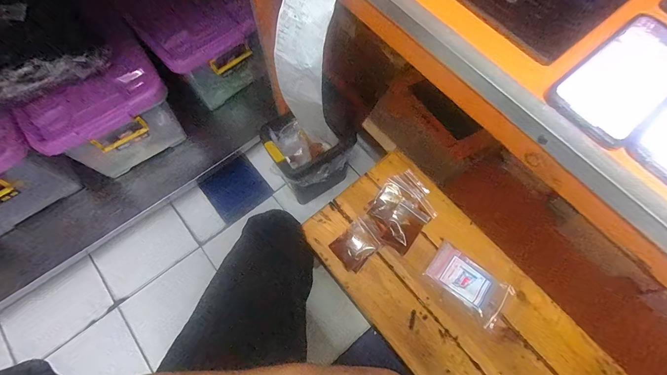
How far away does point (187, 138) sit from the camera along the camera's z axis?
1.119 meters

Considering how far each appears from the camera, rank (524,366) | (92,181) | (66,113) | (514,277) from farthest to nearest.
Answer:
(92,181) > (66,113) > (514,277) > (524,366)

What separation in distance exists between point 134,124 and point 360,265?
0.739 m

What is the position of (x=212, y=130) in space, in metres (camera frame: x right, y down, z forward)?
(-0.450, -0.214, 1.158)

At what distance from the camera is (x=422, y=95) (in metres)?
0.728

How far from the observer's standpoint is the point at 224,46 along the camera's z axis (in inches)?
37.38

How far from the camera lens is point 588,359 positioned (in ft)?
1.842

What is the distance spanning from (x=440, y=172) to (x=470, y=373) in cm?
42.2

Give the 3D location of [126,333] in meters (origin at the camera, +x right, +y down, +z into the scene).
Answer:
(-0.670, 0.473, 1.006)

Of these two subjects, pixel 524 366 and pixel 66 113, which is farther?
pixel 66 113

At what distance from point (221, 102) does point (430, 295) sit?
0.939 metres

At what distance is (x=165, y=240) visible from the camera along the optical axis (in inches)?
41.55

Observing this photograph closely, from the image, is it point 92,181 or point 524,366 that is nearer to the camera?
point 524,366

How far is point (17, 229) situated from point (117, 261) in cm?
28.9

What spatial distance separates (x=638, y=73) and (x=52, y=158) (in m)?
1.179

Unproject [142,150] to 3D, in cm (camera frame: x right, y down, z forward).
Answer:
(-63.2, -12.2, 103.2)

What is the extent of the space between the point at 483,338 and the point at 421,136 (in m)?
0.450

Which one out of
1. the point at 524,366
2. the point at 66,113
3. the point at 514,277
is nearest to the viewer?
the point at 524,366

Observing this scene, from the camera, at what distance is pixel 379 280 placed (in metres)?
0.604

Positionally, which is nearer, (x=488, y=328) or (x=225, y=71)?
(x=488, y=328)

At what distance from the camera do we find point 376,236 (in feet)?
2.043

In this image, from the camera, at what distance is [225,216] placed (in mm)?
1125

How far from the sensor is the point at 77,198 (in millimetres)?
1002
